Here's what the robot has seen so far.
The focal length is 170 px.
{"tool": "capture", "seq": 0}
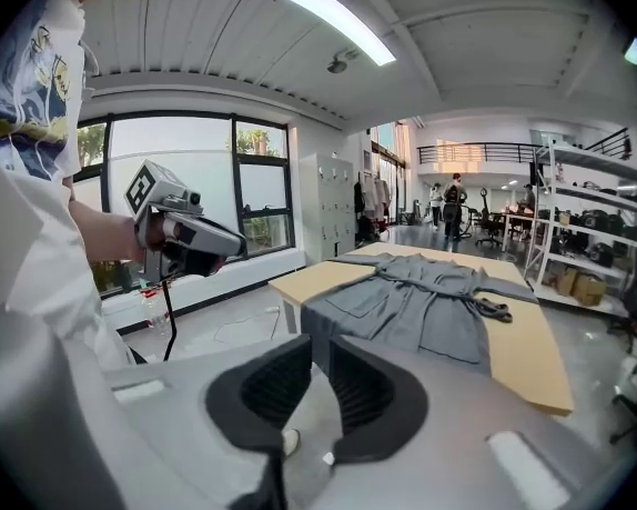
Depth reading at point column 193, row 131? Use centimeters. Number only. 162.2
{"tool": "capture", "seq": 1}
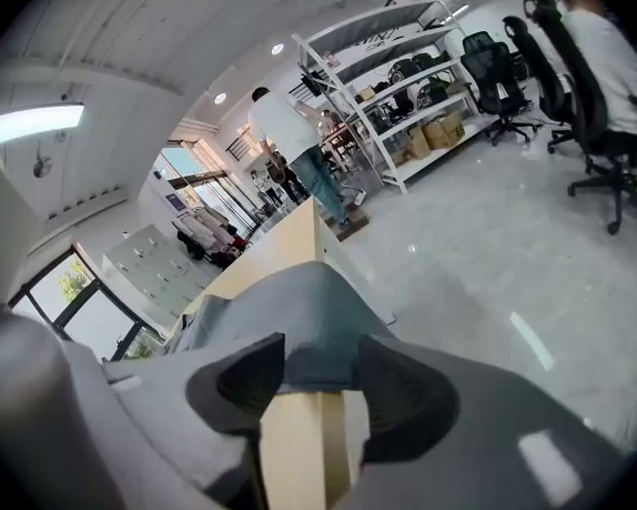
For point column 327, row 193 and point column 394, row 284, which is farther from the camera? point column 327, row 193
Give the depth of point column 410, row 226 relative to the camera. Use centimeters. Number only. 130.4
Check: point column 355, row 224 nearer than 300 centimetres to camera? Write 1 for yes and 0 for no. 1
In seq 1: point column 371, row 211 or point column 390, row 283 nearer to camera point column 390, row 283
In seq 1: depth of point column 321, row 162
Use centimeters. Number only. 164.4
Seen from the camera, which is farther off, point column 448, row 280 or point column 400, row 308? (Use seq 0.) point column 448, row 280
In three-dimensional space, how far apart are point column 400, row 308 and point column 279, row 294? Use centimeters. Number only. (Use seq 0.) 46.3
